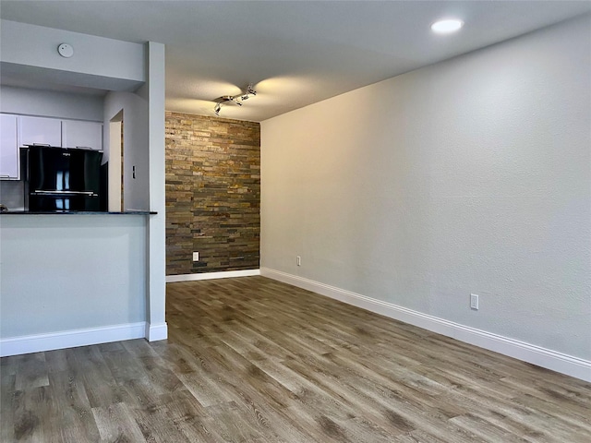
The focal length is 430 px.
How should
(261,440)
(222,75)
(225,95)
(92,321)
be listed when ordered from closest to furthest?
1. (261,440)
2. (92,321)
3. (222,75)
4. (225,95)

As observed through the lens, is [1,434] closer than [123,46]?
Yes

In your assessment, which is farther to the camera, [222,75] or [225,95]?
[225,95]

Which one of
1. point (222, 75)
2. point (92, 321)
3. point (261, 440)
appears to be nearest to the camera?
point (261, 440)

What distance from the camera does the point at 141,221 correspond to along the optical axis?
11.9 feet

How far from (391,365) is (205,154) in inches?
171

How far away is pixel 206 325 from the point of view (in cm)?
402

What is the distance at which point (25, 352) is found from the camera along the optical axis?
3215 millimetres

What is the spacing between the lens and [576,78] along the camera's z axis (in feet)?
9.40

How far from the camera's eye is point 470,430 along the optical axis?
2.16 metres

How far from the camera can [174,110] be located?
594cm

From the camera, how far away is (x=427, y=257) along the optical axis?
398 cm

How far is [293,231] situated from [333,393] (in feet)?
11.9

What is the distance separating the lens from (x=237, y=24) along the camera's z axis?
304 cm

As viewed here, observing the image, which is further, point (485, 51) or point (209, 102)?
point (209, 102)

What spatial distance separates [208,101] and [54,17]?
2510 mm

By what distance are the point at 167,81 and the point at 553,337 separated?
415 centimetres

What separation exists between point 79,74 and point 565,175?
11.9 feet

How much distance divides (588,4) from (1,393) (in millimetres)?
4218

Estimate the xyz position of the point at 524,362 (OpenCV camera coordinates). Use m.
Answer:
(1.65, 1.02, 3.13)

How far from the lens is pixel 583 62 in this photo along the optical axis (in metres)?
2.83

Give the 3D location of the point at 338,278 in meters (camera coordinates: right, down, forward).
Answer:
(0.51, 0.68, 5.18)

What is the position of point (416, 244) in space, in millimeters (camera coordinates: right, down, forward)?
(1135, 213, 4086)
